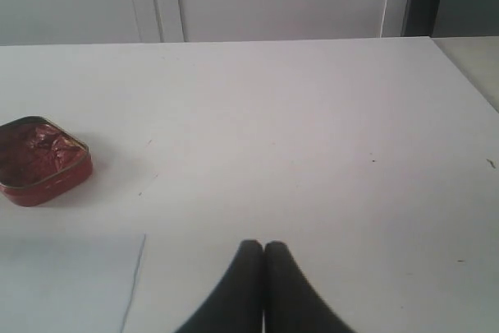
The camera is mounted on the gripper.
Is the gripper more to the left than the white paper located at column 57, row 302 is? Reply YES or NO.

NO.

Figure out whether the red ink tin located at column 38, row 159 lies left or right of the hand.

Should be left.

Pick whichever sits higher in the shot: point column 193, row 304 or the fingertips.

In the shot, the fingertips appear higher than point column 193, row 304.

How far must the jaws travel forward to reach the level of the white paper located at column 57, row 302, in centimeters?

Looks like 14.3 centimeters.

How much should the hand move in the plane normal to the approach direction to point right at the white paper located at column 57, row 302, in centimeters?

The sideways and vertical offset from the gripper's axis to the white paper located at column 57, row 302 is 14.6 centimeters to the left and 12.6 centimeters down.

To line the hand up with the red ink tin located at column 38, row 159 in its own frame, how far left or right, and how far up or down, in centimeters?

It's 22.1 centimeters to the left and 6.9 centimeters down.

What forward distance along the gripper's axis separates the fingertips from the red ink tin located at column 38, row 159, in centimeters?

28.8 centimeters more.

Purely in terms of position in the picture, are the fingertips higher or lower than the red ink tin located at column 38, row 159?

In the picture, the fingertips appear lower than the red ink tin located at column 38, row 159.

